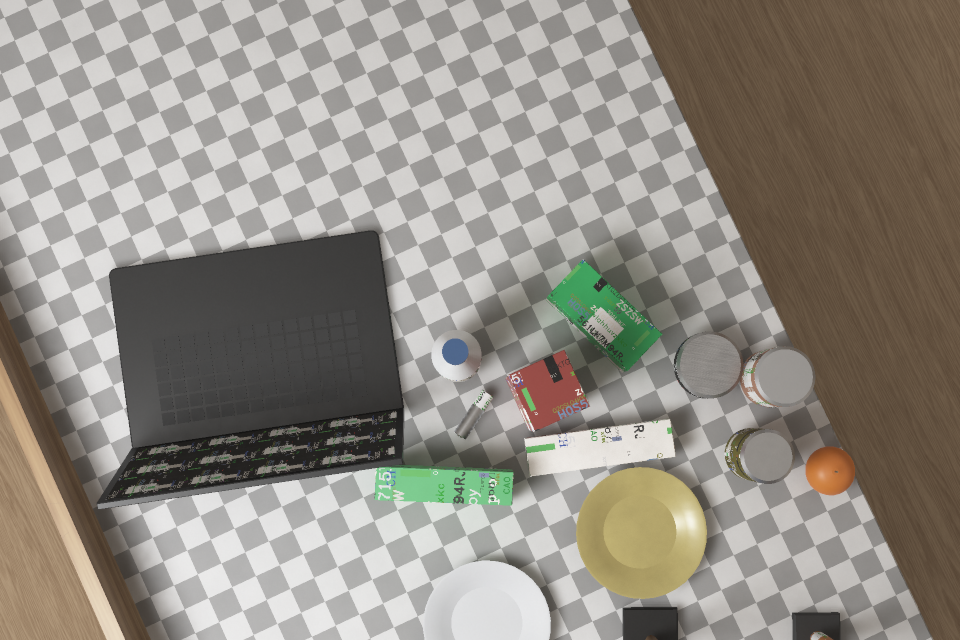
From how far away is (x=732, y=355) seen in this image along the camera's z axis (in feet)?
6.174

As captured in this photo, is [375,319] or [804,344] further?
[804,344]

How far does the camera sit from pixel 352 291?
1910 millimetres

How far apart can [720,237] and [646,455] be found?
30.0cm

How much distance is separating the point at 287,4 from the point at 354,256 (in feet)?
1.130

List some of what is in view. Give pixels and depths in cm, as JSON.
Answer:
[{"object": "battery", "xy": [473, 414], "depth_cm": 189.4}, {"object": "can", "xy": [760, 455], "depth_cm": 178.7}]

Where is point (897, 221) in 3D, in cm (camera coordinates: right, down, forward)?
(72.6, -17.1, 258.8)

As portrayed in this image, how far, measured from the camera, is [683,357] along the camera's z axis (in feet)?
6.173

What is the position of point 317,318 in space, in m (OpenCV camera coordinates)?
(-0.208, -0.002, 1.906)

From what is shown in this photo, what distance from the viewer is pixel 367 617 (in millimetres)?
1896

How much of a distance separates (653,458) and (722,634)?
24.5 centimetres

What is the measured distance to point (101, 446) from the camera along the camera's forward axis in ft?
6.263

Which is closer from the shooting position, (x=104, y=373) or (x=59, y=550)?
(x=104, y=373)

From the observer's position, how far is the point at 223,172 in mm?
1931

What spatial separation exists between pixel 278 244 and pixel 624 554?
59.5 cm

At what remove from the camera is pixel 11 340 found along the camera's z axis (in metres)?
1.889

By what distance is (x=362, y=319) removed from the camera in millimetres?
1907
